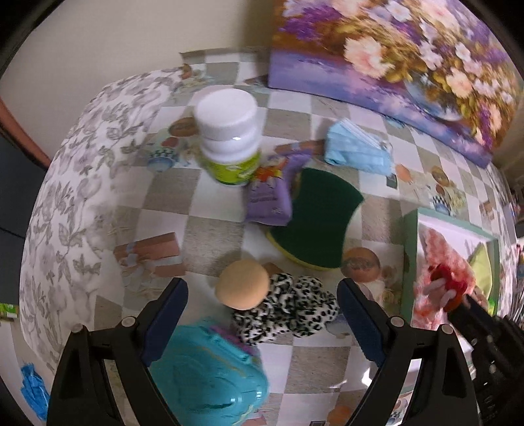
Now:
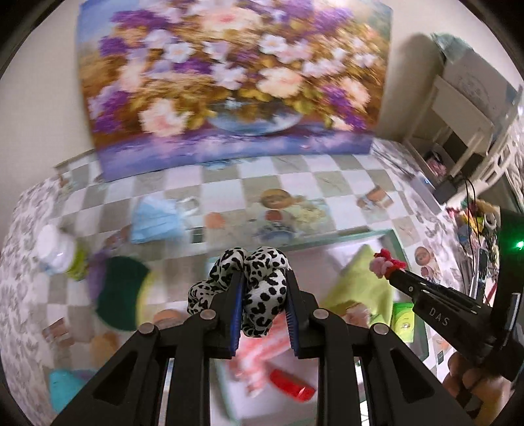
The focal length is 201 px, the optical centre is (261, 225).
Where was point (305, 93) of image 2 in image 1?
[470, 101]
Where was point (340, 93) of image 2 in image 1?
[487, 113]
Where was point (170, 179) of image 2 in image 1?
[353, 114]
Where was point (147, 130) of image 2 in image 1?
[348, 58]
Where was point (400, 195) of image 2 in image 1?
[498, 215]
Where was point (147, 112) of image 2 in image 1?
[355, 42]
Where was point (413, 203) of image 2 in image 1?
[502, 226]
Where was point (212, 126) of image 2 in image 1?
[405, 88]
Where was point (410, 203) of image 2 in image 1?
[501, 225]
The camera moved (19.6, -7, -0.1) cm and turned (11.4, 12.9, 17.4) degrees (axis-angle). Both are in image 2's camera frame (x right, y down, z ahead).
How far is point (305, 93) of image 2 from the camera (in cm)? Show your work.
In image 1: (470, 101)
Lens distortion: too large to triangulate
Depth by eye ≈ 29.5 cm
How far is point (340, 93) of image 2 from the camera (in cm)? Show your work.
In image 1: (487, 113)
Lens distortion: too large to triangulate
Depth by eye ≈ 30.1 cm
